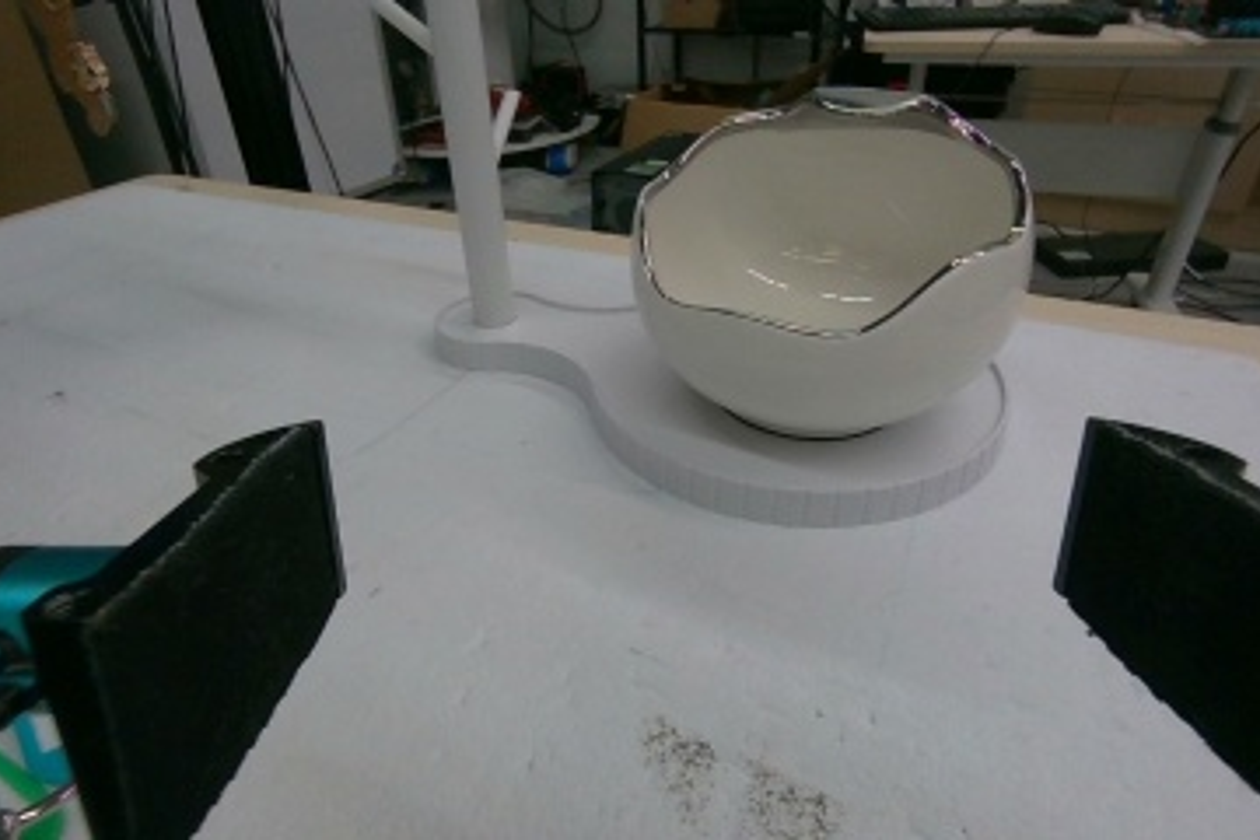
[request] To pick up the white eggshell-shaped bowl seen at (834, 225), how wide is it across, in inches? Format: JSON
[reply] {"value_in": 4.9}
